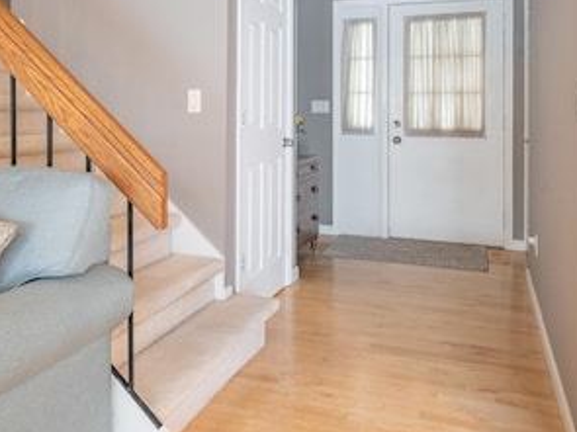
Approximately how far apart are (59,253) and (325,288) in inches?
99.5

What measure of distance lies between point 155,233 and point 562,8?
201 centimetres

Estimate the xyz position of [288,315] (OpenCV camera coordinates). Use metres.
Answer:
(-0.01, 0.52, 3.37)

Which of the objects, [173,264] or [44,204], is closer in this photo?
[44,204]

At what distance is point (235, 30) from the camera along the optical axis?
9.43 feet

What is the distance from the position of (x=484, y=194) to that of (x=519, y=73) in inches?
40.5

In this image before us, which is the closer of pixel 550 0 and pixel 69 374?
pixel 69 374

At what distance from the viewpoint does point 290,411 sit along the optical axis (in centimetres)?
234

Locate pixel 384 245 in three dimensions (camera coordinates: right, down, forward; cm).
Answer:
(78, 22, 514)

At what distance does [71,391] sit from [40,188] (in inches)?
20.9

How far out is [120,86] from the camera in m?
3.06

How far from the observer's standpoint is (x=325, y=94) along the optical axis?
5.46 metres

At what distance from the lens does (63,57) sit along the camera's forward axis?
124 inches

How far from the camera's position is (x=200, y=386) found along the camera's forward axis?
225 centimetres

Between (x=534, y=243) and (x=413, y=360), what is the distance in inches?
53.8

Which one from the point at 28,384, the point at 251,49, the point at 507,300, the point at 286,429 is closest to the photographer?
the point at 28,384

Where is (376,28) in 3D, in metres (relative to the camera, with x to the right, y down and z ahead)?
(0.77, -1.67, 5.19)

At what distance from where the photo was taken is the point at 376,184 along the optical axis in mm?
5419

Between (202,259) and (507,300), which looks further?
(507,300)

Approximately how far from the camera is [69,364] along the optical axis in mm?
1564

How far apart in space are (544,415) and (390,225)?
3.13 meters

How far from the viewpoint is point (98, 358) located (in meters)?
1.69

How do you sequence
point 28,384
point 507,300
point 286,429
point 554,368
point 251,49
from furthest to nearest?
1. point 507,300
2. point 251,49
3. point 554,368
4. point 286,429
5. point 28,384
